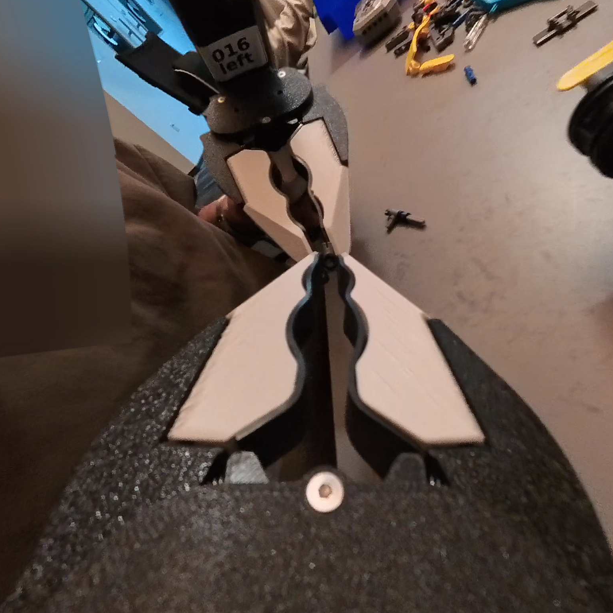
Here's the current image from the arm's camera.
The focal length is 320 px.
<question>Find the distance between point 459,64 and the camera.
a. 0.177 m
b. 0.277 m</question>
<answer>b</answer>
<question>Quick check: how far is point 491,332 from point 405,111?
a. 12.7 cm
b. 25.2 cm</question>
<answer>b</answer>
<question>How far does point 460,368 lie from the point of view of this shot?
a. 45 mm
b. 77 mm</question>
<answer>b</answer>
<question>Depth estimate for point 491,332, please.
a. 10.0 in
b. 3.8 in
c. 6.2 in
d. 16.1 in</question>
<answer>c</answer>
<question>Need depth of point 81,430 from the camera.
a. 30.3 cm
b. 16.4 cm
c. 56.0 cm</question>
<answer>b</answer>
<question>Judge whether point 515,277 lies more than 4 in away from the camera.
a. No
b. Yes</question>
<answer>b</answer>
